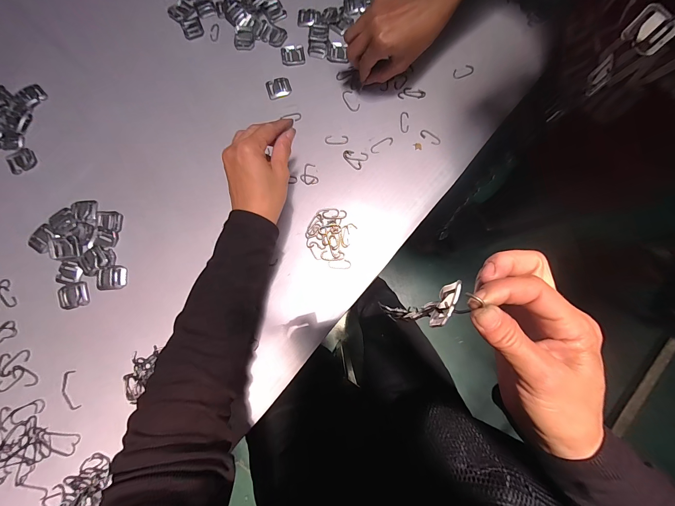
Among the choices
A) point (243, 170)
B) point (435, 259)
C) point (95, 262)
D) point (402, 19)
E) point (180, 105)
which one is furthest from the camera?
point (435, 259)

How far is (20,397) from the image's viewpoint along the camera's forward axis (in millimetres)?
346

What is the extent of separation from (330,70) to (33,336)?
53.9cm

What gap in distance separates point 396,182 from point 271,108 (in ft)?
0.701

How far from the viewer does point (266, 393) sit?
346mm

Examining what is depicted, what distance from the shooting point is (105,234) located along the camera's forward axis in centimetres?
37.8

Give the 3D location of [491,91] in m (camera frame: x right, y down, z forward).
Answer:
(0.228, -0.238, 0.420)

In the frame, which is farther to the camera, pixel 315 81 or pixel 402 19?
pixel 315 81

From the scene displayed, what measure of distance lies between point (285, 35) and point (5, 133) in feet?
1.403

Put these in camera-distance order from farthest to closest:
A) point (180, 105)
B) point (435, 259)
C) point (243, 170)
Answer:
point (435, 259) → point (180, 105) → point (243, 170)

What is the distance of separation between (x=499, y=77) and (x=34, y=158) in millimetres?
679

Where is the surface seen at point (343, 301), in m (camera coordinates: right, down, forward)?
(0.007, 0.062, 0.364)

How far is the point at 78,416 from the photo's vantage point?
34.1cm

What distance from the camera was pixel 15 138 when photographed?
0.404 m

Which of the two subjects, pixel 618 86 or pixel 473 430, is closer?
pixel 473 430

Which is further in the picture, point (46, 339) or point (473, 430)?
point (46, 339)

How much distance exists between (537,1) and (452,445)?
633 mm

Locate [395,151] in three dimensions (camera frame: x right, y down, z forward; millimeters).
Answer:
(82, -145, 404)

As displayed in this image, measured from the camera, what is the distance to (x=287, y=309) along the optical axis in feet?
1.195

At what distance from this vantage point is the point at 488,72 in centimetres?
42.4

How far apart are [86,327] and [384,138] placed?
1.537 ft

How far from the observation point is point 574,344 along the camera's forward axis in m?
0.164

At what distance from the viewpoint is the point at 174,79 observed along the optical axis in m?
0.416
